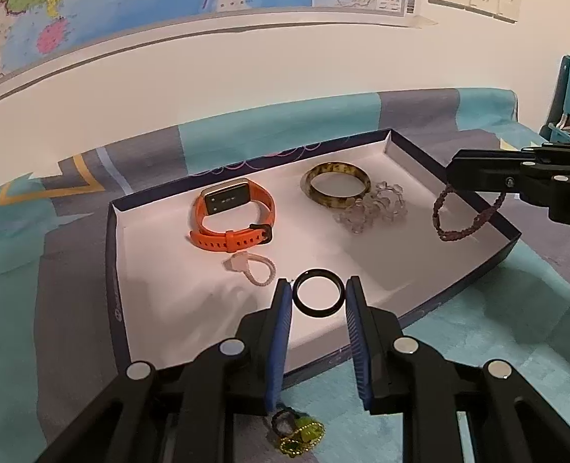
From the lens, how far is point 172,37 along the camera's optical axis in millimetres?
250

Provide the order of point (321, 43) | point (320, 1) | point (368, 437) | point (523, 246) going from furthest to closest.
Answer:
point (321, 43) > point (320, 1) > point (523, 246) > point (368, 437)

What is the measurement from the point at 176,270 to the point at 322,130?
0.241 m

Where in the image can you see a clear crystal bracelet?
(373, 213)

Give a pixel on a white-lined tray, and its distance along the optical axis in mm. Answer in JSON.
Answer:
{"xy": [115, 265], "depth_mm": 206}

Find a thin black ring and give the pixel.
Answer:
(318, 312)

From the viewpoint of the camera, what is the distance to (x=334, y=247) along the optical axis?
0.241 metres

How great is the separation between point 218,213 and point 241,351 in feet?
0.658

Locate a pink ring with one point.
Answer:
(251, 268)

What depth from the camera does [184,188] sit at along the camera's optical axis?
0.264 metres

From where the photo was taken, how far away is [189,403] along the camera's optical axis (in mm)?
62

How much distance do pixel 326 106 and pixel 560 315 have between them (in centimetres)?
33.6

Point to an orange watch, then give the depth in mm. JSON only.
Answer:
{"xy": [233, 217], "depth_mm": 266}

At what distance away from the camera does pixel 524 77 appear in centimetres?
47.1

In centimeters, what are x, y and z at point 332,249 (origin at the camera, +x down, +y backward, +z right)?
(1.4, -24.0, 3.7)

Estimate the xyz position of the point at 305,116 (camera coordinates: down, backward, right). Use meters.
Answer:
(-0.134, -0.346, 0.022)

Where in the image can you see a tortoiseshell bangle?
(337, 184)

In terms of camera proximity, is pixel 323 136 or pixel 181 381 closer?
pixel 181 381

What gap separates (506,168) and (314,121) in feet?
0.847

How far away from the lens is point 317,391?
0.165m

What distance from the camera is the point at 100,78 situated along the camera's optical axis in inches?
9.65

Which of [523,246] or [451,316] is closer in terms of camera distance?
[451,316]

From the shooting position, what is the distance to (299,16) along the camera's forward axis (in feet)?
0.918
